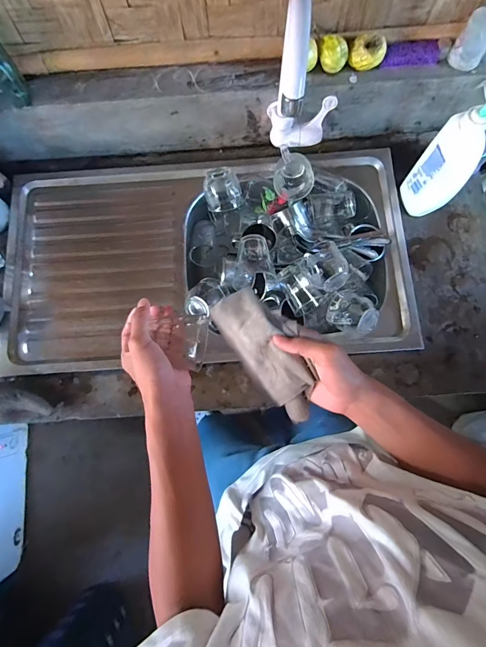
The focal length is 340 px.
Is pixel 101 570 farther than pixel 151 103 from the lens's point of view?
Yes

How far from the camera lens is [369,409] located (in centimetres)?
38.7

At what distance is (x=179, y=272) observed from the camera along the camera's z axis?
653 millimetres

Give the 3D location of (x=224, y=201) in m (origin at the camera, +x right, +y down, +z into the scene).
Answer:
(-0.036, -0.235, 0.662)

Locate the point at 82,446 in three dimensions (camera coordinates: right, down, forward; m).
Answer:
(-0.695, 0.533, 1.494)

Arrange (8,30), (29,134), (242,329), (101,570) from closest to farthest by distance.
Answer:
(242,329), (8,30), (29,134), (101,570)

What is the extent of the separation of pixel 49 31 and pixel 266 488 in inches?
30.23

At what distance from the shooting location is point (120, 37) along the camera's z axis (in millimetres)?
571

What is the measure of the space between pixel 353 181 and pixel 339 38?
0.229 m

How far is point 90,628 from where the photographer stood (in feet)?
3.727

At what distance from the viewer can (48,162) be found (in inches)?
27.63

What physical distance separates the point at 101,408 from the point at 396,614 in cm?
51.8

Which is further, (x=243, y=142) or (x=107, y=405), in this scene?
(x=243, y=142)

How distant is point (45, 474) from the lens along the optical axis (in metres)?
1.398

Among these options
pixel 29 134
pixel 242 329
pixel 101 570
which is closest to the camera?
pixel 242 329

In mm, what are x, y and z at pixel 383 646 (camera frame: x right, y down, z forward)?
(80, 184, 196)

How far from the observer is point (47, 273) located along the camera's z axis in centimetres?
65.9

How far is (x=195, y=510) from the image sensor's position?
0.391 m

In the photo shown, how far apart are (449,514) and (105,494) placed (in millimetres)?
1587

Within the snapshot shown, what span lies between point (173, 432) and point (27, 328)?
41.1cm

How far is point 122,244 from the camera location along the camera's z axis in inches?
26.43

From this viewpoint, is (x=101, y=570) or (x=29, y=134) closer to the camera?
(x=29, y=134)

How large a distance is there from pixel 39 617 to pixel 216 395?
1.554m
